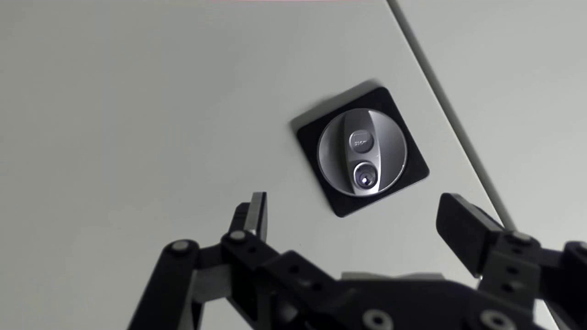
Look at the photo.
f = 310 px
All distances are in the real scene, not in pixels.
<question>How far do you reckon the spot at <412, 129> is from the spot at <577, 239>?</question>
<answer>Around 159 mm.</answer>
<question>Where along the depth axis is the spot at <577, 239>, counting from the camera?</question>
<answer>Around 258 mm.</answer>
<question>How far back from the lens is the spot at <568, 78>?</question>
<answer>Around 255 mm.</answer>
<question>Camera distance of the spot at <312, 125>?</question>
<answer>Around 280 mm.</answer>
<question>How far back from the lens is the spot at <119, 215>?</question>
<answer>Around 295 mm.</answer>
